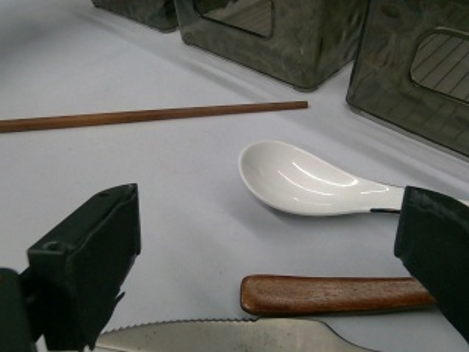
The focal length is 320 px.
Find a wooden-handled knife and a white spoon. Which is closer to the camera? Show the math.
Wooden-handled knife: pixel (334, 292), depth ~ 12.7 cm
White spoon: pixel (307, 179), depth ~ 16.5 cm
Depths: 12.7 < 16.5
Answer: wooden-handled knife
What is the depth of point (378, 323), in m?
0.123
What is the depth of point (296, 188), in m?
0.164
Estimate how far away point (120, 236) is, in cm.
7.6
